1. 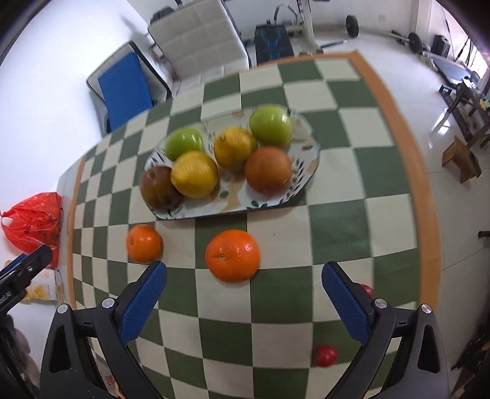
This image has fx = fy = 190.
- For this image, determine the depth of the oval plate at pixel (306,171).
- 21.8 centimeters
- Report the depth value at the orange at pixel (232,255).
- 19.6 centimeters
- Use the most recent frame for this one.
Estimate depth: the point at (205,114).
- 31.9 centimeters
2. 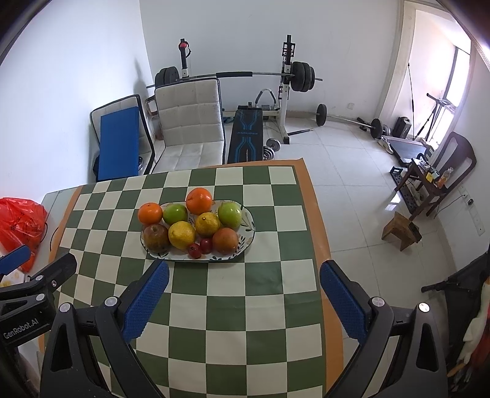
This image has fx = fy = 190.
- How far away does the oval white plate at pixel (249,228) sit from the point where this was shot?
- 42.9 centimeters
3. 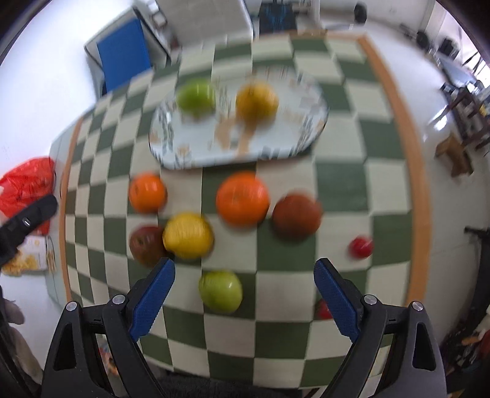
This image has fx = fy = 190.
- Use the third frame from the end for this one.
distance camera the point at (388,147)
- 20.8 centimeters
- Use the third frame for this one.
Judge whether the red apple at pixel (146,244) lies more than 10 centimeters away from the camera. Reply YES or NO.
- YES
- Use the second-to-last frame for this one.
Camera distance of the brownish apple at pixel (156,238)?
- 37.0 centimeters
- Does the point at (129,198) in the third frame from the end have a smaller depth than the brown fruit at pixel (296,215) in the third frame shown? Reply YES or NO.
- NO
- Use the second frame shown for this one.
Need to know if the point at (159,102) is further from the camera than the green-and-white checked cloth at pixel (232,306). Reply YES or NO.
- YES
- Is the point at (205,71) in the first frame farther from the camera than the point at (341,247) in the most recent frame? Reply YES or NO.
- YES
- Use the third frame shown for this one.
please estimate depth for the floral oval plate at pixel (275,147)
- 23.9 centimeters
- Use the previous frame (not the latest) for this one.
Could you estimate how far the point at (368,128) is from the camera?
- 214.4 centimeters
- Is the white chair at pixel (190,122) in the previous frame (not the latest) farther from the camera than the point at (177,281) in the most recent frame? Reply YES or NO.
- YES
